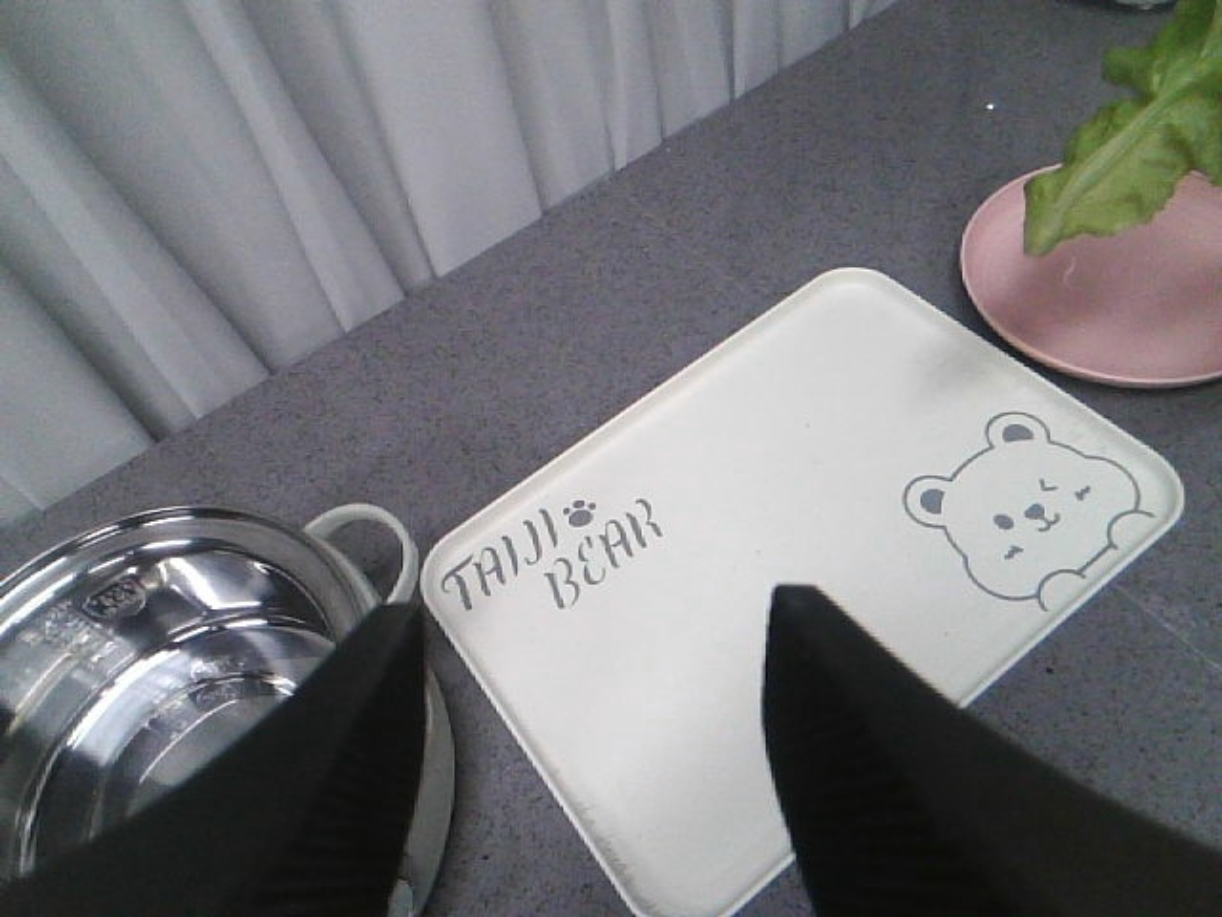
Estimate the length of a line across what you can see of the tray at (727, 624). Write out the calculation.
Real size ~ 37.8 cm
Opposite edges: (534, 763), (1056, 390)
Size in pixels = sqrt((1056 - 534)**2 + (763 - 390)**2) = 642 px
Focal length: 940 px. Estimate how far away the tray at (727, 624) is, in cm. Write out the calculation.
Depth = focal length * real size / size in pixels = 940 * 37.8 / 642 = 55.3 cm
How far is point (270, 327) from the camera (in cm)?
72.4
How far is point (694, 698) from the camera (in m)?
0.51
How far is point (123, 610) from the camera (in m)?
0.51
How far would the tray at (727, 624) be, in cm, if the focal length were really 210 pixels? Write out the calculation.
Depth = focal length * real size / size in pixels = 210 * 37.8 / 642 = 12.4 cm
